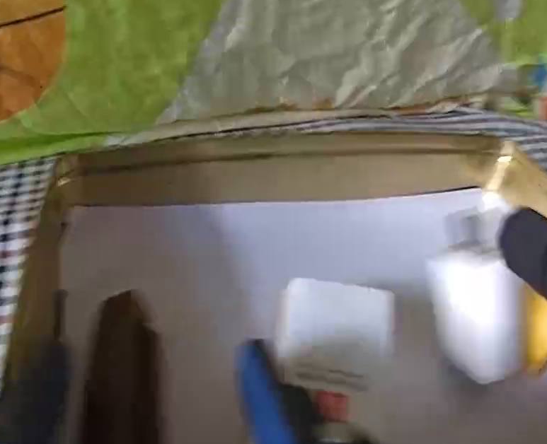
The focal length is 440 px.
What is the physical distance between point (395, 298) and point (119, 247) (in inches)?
5.38

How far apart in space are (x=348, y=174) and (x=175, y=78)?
124 millimetres

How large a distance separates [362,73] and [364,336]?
24.5cm

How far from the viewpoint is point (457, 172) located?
27.4cm

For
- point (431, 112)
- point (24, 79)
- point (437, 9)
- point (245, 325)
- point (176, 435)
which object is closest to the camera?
point (176, 435)

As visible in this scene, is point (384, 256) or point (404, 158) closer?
point (384, 256)

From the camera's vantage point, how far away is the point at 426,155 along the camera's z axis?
0.847 ft

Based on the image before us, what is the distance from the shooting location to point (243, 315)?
184 millimetres

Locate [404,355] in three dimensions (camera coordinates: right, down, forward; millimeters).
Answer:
(59, 56, 176)

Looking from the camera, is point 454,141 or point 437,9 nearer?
point 454,141

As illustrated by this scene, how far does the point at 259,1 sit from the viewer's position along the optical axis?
0.848 ft

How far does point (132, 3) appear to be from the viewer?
8.67 inches

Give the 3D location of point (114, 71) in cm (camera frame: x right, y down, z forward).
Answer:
(-9.2, -9.4, 24.0)

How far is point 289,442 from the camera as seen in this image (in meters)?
0.080

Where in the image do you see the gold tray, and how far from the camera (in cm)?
(519, 174), 25.9 cm

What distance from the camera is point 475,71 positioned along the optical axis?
39.2 cm

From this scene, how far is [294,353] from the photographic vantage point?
0.458 ft

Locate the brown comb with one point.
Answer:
(123, 430)

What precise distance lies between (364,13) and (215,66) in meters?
0.128
